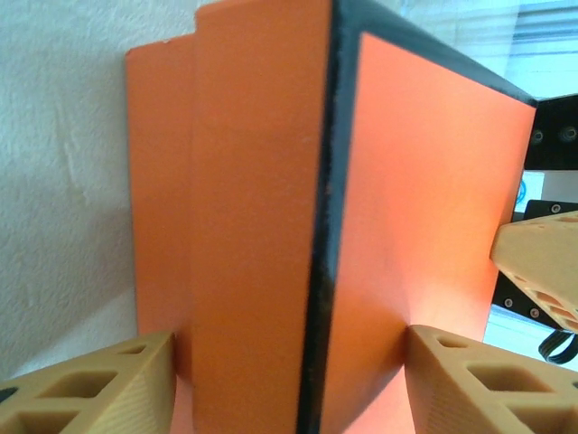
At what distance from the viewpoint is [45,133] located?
80 millimetres

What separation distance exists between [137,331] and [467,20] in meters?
0.385

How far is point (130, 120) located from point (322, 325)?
0.070 metres

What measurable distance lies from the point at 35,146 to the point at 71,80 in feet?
0.058

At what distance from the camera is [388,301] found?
0.258 ft

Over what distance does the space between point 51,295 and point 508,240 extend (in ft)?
0.514

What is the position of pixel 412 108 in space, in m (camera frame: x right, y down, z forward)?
(0.024, -0.020, 0.067)

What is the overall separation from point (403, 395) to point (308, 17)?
0.097 meters

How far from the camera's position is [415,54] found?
64 mm

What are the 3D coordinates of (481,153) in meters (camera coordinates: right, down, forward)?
(0.059, -0.018, 0.104)

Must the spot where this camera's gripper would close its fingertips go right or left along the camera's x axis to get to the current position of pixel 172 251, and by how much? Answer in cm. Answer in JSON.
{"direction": "left", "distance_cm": 2.8}

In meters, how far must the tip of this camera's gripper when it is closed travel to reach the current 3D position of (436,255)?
0.047

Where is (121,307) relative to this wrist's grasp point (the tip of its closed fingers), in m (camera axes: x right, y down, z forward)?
(-0.050, -0.006, 0.011)

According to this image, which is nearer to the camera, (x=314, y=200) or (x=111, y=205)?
(x=314, y=200)

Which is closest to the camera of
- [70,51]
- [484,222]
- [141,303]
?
[70,51]

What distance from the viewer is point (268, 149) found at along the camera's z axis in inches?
2.27

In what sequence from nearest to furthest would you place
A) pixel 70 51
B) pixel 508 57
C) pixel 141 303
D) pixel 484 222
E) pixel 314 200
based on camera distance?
pixel 314 200
pixel 70 51
pixel 141 303
pixel 484 222
pixel 508 57

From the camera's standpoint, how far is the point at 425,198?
81 millimetres

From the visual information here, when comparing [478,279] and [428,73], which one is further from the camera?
[478,279]

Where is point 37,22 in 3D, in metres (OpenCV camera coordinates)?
(-0.053, -0.041, 0.074)

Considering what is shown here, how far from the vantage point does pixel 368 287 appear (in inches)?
2.76

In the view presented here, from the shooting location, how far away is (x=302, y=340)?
6.0 cm

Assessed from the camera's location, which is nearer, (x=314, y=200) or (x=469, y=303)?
(x=314, y=200)

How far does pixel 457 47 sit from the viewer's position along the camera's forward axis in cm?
32.9

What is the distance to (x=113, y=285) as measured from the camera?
0.334 feet

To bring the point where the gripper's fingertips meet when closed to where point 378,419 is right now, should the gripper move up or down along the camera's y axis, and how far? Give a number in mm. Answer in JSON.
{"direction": "down", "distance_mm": 18}

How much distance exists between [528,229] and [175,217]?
132 mm
